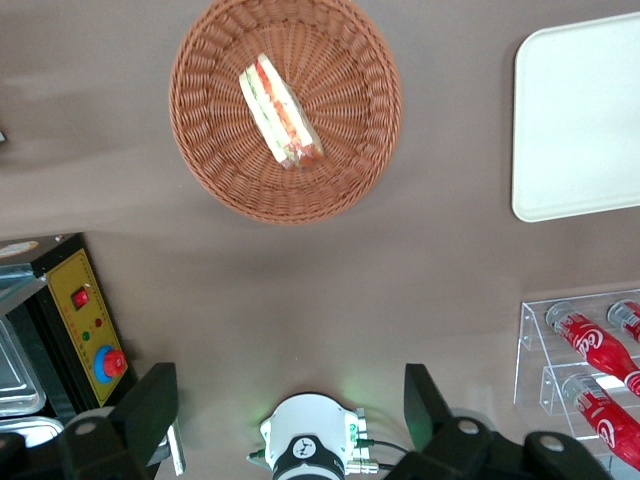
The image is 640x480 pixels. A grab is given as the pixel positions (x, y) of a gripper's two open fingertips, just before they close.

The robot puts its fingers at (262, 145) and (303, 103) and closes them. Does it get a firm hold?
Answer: Yes

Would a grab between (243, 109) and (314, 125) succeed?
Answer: No

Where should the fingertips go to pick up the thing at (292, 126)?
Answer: [[254, 136], [303, 96]]

